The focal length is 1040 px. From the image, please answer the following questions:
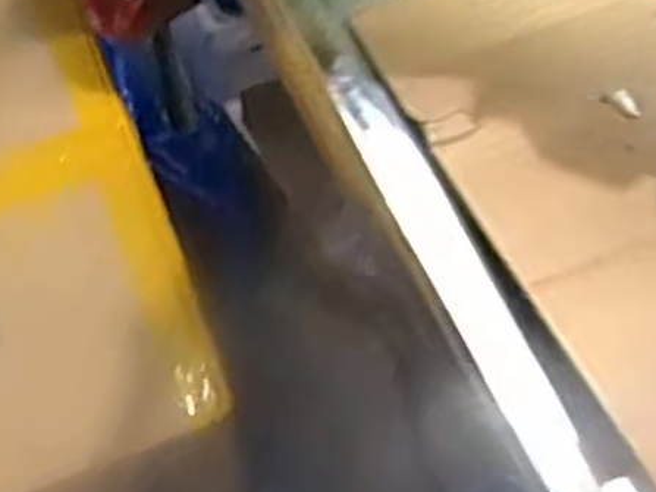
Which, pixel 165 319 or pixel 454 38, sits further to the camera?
pixel 165 319

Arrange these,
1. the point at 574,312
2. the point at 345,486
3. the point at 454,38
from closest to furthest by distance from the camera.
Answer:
the point at 574,312 → the point at 454,38 → the point at 345,486

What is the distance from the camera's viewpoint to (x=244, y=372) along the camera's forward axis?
1053 millimetres

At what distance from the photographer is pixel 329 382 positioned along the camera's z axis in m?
1.07

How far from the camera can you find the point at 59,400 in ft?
2.32

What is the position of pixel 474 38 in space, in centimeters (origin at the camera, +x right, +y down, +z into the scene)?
(7.7, -10.9, 55.2)

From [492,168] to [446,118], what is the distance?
3.4cm

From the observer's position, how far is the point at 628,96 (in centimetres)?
53.0

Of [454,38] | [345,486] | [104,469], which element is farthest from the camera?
[345,486]

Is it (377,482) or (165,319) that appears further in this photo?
(377,482)

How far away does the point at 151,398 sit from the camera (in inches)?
28.17

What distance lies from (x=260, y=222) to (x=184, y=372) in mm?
342

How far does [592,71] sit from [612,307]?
0.13 m

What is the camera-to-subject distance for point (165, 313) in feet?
2.42

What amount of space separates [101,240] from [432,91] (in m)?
0.32

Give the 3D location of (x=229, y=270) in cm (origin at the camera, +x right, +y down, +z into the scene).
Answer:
(-9.9, 2.4, 104.9)

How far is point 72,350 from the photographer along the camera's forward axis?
0.71 meters

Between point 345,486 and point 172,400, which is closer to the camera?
point 172,400

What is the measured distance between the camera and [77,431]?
2.306 feet

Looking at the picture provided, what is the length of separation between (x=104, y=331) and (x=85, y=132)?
0.16m

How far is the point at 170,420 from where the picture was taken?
716 mm

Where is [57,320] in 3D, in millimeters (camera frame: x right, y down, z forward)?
(-187, 52, 717)

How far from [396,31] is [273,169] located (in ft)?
1.65
